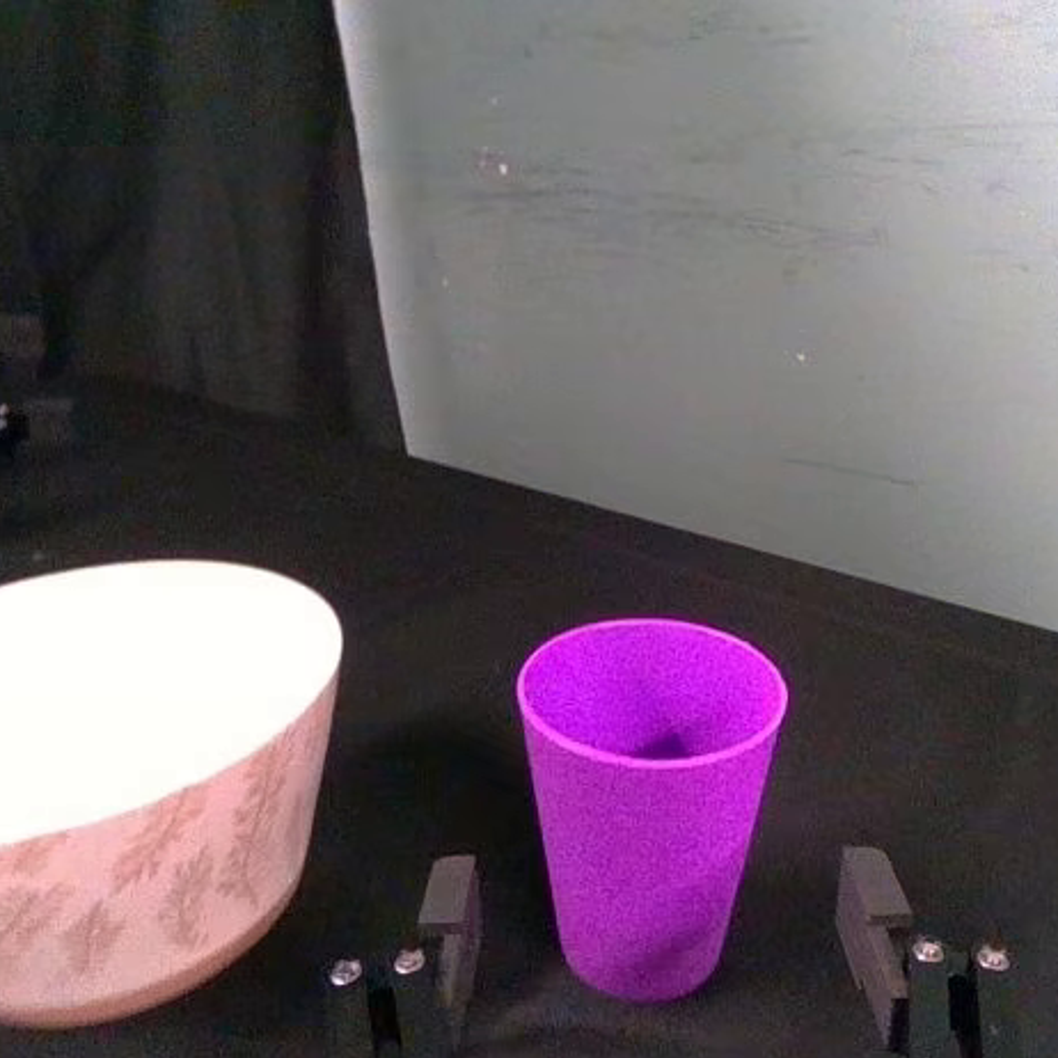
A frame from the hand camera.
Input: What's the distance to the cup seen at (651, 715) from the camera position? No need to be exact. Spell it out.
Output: twenty-six centimetres
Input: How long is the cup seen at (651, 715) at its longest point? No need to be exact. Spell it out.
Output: ten centimetres
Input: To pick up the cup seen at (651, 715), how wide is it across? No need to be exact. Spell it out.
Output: five centimetres
